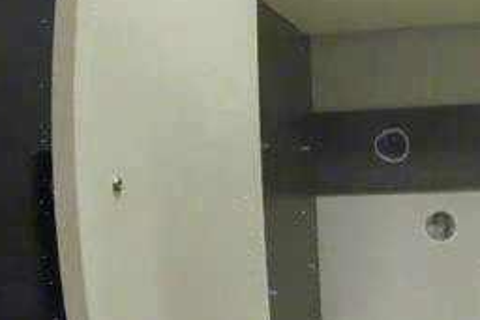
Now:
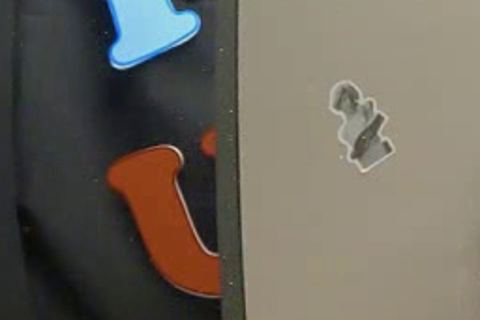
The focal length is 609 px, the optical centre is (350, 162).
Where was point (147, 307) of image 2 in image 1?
hidden
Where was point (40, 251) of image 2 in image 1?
hidden
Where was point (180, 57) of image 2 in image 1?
hidden
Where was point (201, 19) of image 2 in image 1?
hidden
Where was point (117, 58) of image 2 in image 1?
hidden
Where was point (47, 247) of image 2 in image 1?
hidden
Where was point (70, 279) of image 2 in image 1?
hidden
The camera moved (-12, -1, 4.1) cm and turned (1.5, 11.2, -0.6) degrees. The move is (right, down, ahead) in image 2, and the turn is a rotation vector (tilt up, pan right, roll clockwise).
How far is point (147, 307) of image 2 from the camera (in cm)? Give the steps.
In image 1: hidden, so can't triangulate
Depth ≈ 105.3 cm
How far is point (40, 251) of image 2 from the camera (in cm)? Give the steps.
In image 1: hidden, so can't triangulate
Depth ≈ 102.6 cm
